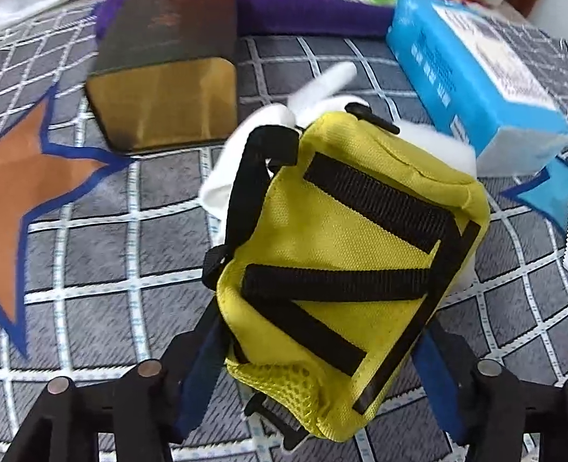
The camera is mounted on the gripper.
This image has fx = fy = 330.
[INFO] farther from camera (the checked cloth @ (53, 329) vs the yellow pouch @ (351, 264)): the checked cloth
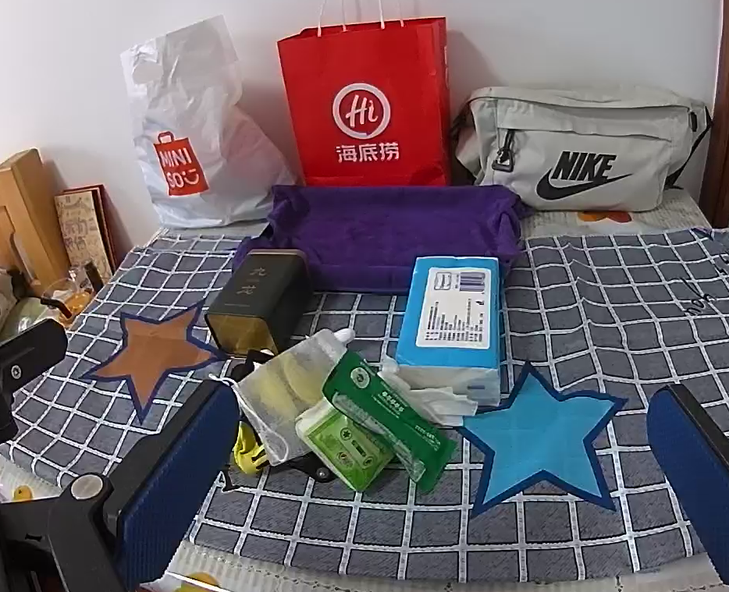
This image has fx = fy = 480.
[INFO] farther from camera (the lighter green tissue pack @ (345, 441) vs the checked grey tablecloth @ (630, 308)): the checked grey tablecloth
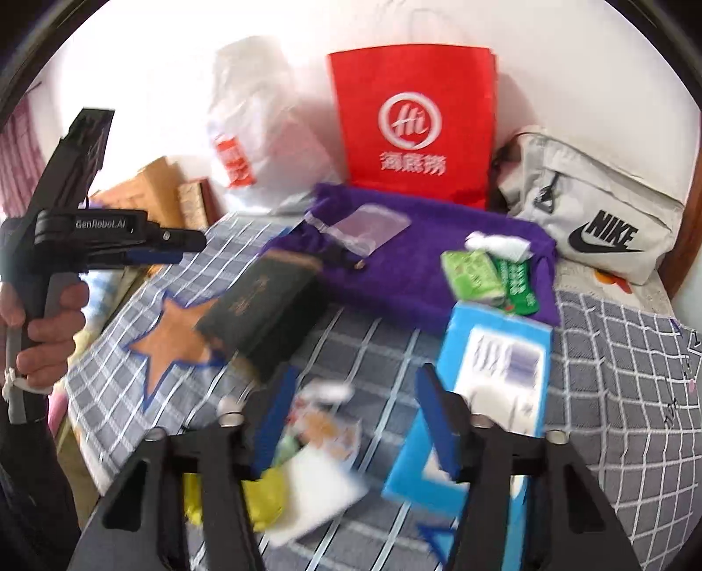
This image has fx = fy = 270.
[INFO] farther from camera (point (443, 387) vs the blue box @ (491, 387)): the blue box @ (491, 387)
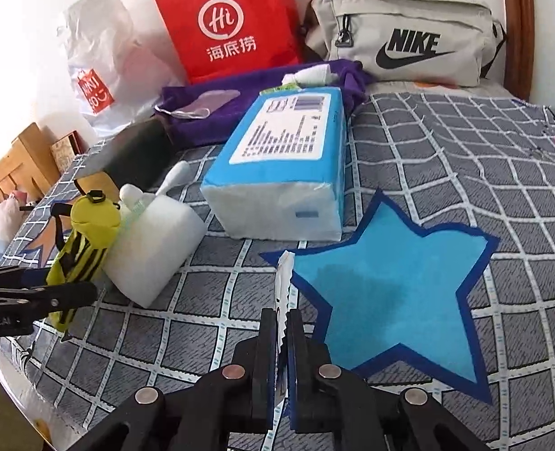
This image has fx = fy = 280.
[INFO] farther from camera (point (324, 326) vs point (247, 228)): point (247, 228)
